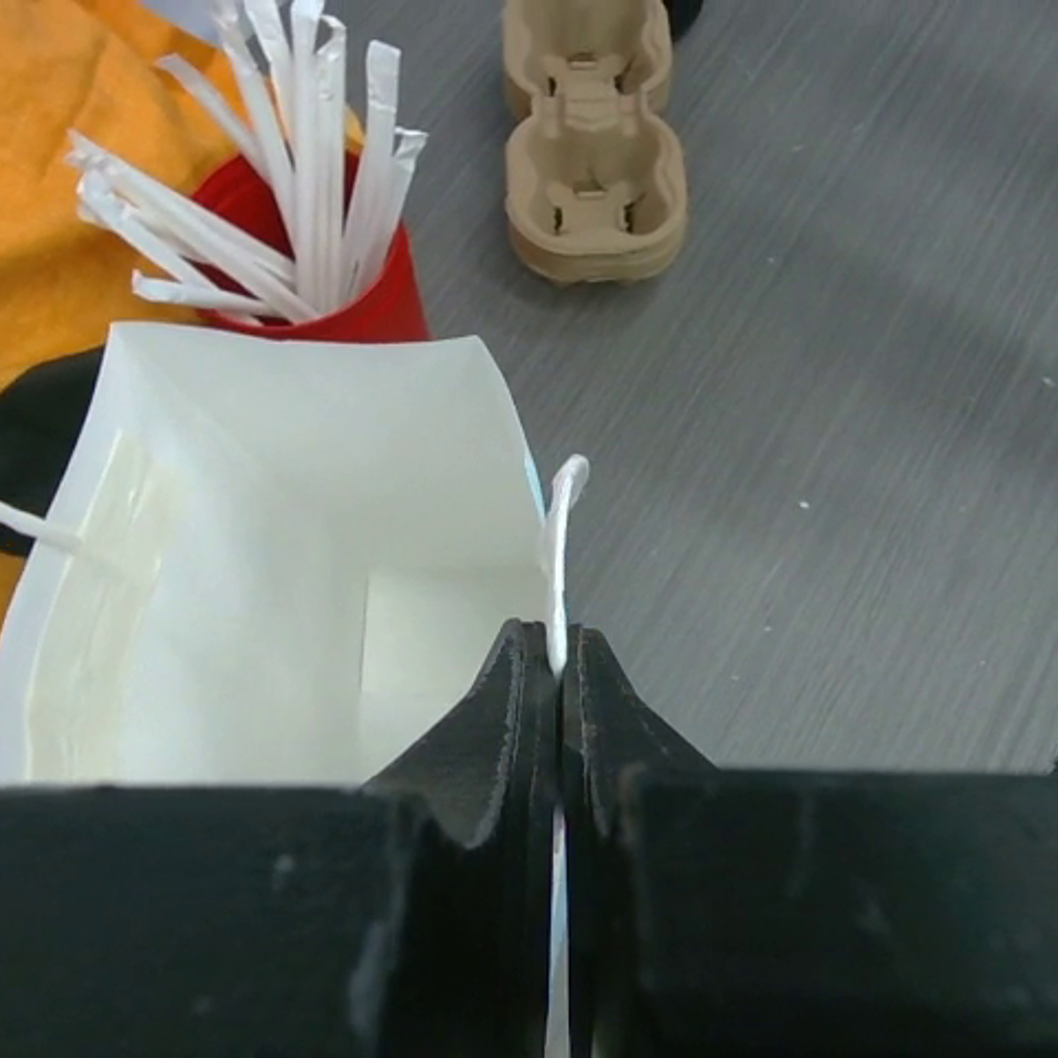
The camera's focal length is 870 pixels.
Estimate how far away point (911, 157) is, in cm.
60.5
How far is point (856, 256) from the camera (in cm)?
57.8
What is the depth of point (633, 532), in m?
0.52
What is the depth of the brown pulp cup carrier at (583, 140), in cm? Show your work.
Physical size ≈ 10.1 cm
Endpoints: (508, 142), (675, 138)
Apparent size = sqrt((675 - 508)^2 + (142 - 138)^2) = 167 px
Depth = focal length * physical size / apparent size = 870 * 10.1 / 167 = 52.6 cm
